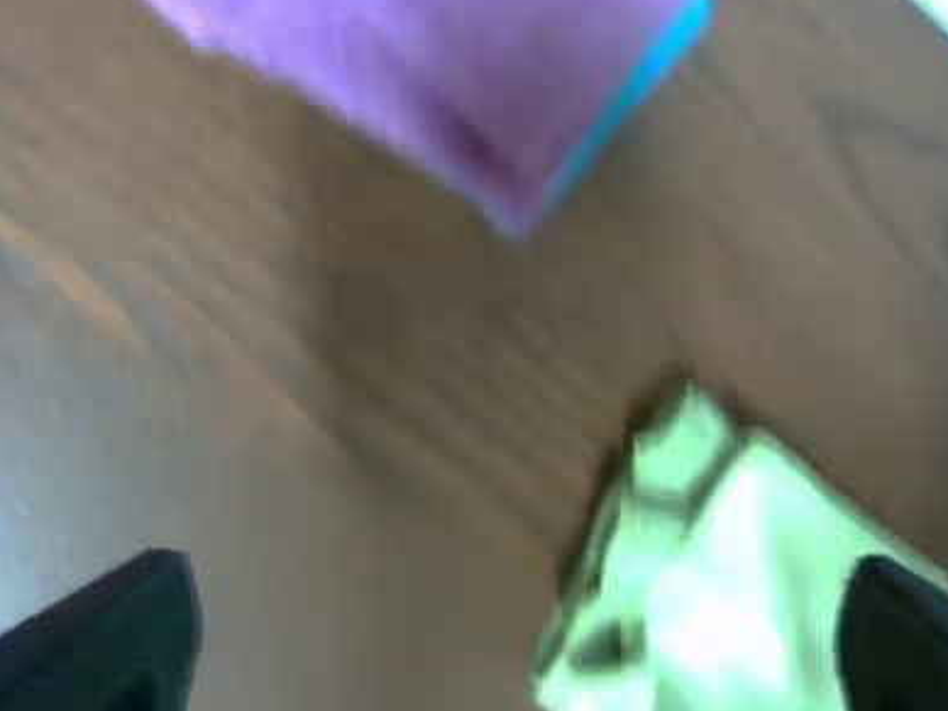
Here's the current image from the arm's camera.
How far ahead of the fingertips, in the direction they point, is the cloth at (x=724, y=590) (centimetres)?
13.7 cm
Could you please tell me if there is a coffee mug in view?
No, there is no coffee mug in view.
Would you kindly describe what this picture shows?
This blurry close-up shows a brown wood-like surface with a purple, blue-edged item at the top, a crumpled pale green cloth-like item at the lower right, and dark gripper fingertips in the bottom corners.
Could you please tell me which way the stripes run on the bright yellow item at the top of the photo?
The item at the top is actually purple with a blue edge, not bright yellow, and no clear stripes can be seen on it.
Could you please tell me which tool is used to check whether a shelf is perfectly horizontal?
A spirit level
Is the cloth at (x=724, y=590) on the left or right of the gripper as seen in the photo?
Right
